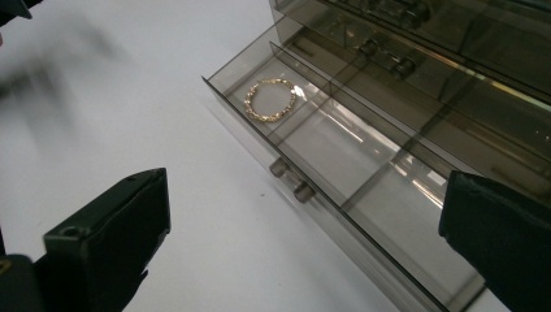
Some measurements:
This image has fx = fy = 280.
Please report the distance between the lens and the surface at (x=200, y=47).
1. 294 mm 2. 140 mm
1.
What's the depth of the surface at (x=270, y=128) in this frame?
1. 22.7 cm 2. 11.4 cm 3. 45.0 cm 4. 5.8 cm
1.
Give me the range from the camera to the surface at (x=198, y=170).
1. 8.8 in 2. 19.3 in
1.
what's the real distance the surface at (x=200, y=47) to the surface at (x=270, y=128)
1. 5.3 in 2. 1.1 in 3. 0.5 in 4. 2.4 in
1.
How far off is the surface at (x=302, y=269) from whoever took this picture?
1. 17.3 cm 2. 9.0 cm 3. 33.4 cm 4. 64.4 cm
1.
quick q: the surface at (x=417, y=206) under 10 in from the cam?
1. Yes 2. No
1.
